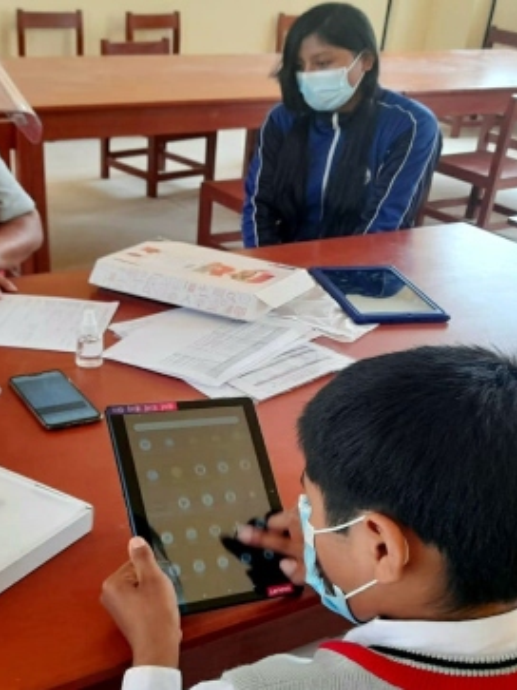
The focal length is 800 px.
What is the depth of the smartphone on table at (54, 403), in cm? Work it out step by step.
Edges: (10, 378), (100, 419)
Actual span ≈ 13.4 cm
Apparent span = √((100 − 10)² + (419 − 378)²) = 99 px
Depth = focal length × actual span / apparent span = 800 × 13.4 / 99 = 108.3 cm
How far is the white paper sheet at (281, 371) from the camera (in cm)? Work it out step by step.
Edges: (190, 384), (352, 360)
Actual span ≈ 24.7 cm
Apparent span = √((352 − 190)² + (384 − 360)²) = 164 px
Depth = focal length × actual span / apparent span = 800 × 24.7 / 164 = 120.5 cm
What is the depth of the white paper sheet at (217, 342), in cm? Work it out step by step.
Edges: (104, 355), (306, 331)
Actual span ≈ 32.0 cm
Apparent span = √((306 − 104)² + (355 − 331)²) = 203 px
Depth = focal length × actual span / apparent span = 800 × 32.0 / 203 = 126.1 cm
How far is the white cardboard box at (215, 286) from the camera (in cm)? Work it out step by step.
Edges: (104, 256), (294, 299)
Actual span ≈ 34.3 cm
Apparent span = √((294 − 104)² + (299 − 256)²) = 195 px
Depth = focal length × actual span / apparent span = 800 × 34.3 / 195 = 140.7 cm
